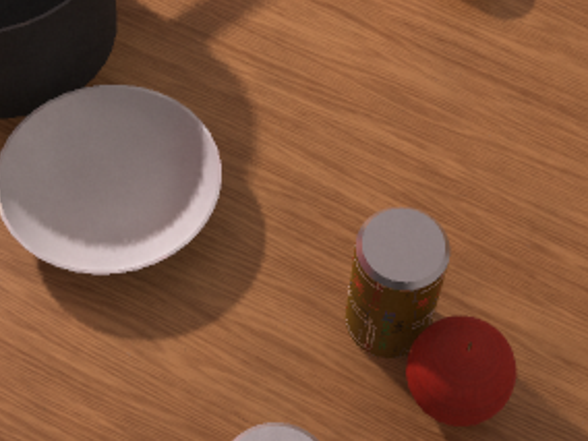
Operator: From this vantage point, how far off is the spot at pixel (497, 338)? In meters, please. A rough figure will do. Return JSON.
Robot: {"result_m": 0.91}
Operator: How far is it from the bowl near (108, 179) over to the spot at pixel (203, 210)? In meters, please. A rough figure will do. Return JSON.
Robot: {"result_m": 0.09}
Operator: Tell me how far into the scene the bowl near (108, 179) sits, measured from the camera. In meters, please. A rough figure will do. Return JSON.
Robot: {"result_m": 1.04}
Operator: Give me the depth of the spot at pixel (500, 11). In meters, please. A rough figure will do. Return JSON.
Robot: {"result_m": 1.15}
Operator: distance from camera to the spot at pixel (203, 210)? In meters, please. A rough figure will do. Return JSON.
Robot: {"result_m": 1.00}
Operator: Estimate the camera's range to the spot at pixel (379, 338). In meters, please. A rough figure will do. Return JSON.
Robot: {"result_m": 0.94}
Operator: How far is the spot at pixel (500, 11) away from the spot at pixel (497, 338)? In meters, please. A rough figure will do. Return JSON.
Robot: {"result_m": 0.36}
